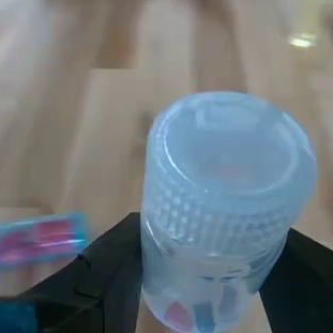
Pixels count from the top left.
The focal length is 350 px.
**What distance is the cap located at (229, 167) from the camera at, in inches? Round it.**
around 3 inches

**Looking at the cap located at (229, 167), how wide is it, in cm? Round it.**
around 3 centimeters

